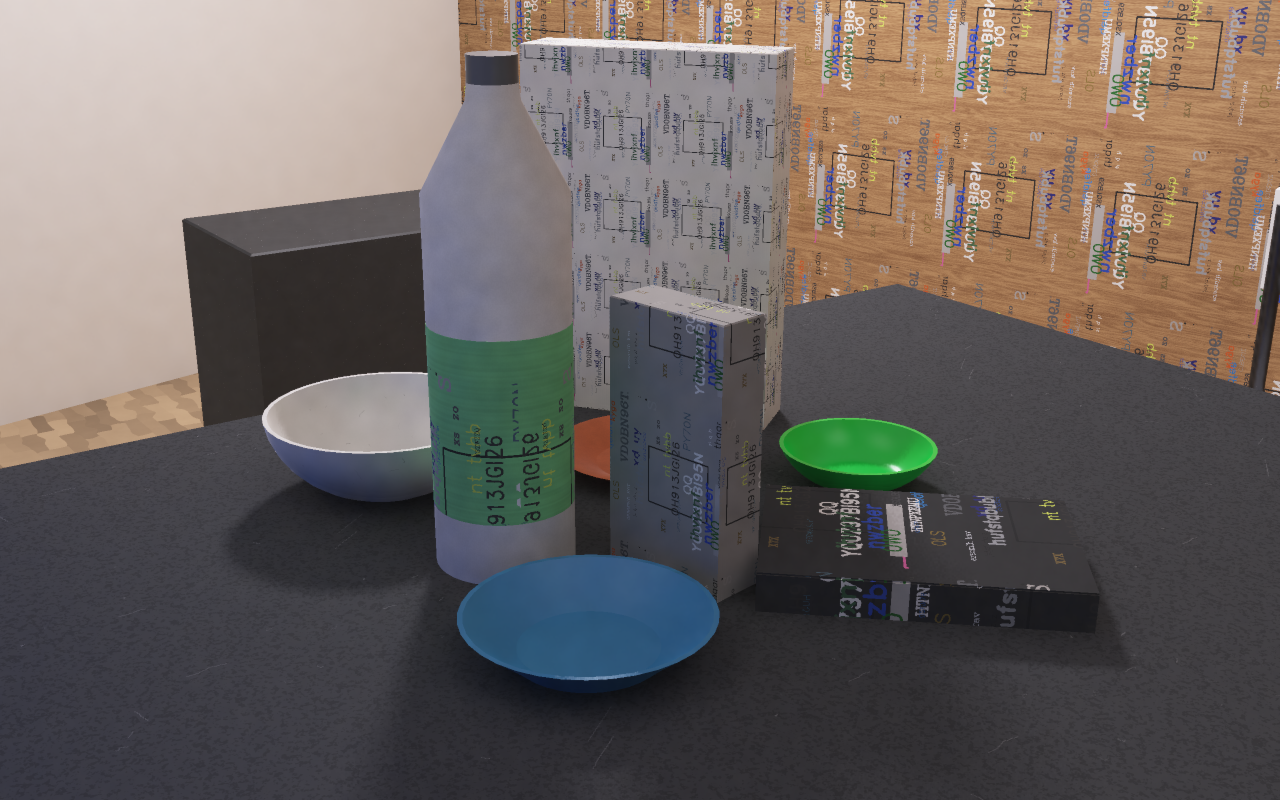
How much distance separates the camera from the box near (686,434), in millimetres? Tell me briefly. Answer: It's roughly 822 millimetres from the lens.
which one closer to camera, the bowl near (357,427) or the plate near (588,620)? Tell me briefly. Answer: It looks like the plate is nearer.
What is the true 3D distance from the bowl near (357,427) to the surface at (898,78), in millimetres? Tell me briefly. Answer: Around 2799 millimetres, point to point.
